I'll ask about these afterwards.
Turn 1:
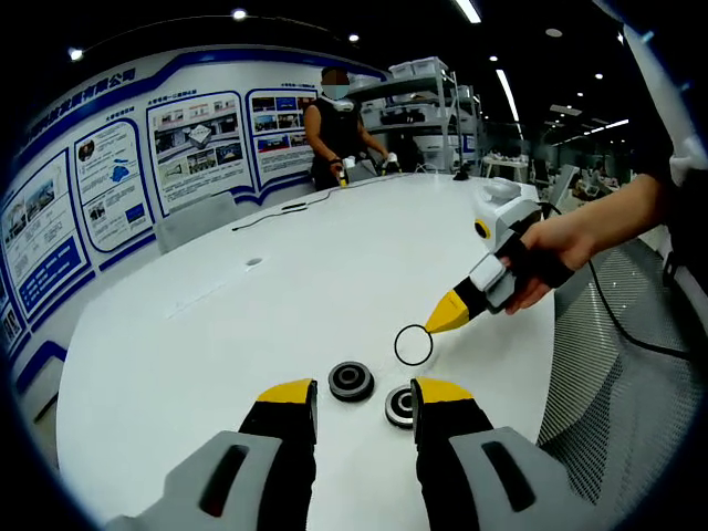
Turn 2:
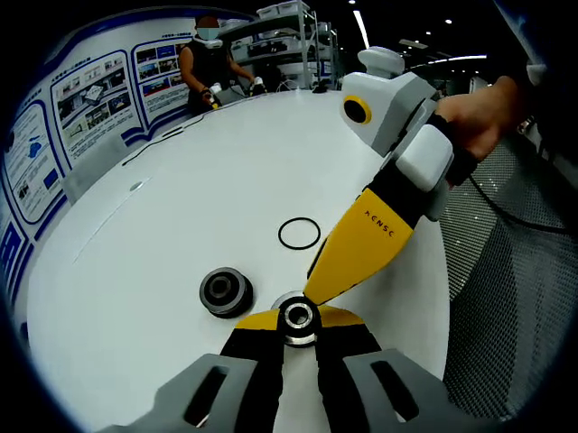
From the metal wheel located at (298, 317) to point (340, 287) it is 61 mm.
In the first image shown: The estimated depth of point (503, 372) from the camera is 202 mm.
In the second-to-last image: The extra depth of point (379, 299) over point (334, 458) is 197 mm.
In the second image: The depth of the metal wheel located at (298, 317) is 131 mm.
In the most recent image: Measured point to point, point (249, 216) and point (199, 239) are 68 mm apart.
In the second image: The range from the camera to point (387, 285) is 146 mm.
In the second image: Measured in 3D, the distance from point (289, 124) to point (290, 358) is 547 mm.
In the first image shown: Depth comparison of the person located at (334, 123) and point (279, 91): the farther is point (279, 91).
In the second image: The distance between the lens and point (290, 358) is 112 mm.
